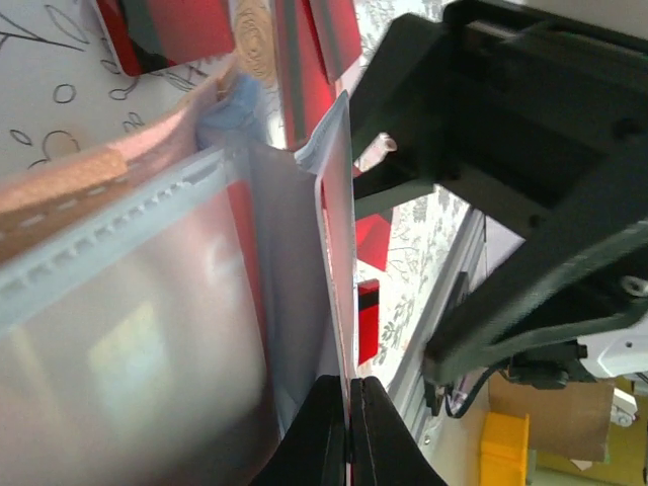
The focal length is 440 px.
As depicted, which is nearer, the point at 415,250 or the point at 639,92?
the point at 639,92

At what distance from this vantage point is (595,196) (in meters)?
0.09

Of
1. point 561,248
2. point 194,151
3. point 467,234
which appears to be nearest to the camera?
point 561,248

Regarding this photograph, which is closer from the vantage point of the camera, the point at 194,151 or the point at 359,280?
the point at 194,151

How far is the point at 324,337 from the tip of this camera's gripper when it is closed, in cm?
1.5

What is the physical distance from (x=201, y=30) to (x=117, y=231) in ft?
0.26

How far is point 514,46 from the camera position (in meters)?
0.12

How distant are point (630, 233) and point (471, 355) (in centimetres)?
4.2

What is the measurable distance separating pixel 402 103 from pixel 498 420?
2.848 feet

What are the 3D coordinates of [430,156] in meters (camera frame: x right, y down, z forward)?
(0.041, -0.033, 0.165)

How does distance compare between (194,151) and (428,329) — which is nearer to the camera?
(194,151)

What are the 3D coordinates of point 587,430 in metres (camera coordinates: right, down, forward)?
(0.517, 0.368, 0.832)

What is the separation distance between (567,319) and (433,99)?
8.2 cm

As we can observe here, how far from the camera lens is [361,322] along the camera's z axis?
0.29 m

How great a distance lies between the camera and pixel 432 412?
17.82 inches

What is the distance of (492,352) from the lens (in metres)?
0.10

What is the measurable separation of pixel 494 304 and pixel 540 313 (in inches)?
1.25

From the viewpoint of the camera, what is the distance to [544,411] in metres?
0.83

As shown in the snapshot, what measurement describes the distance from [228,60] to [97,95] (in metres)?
0.06

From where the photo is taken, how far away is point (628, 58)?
0.11 meters

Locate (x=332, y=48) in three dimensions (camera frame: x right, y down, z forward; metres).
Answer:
(0.005, -0.104, 0.234)

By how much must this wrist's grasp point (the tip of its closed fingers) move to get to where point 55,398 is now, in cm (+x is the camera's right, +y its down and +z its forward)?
(-6.7, 0.1, 0.7)

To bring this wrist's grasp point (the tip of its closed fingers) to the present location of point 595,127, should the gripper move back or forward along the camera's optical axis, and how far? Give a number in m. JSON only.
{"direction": "forward", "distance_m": 0.018}

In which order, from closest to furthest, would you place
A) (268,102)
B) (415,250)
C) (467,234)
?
1. (268,102)
2. (415,250)
3. (467,234)

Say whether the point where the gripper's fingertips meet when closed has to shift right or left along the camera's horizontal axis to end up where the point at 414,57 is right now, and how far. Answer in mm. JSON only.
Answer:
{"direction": "right", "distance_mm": 22}

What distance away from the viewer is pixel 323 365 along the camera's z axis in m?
0.10

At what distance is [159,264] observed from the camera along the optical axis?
12.9cm
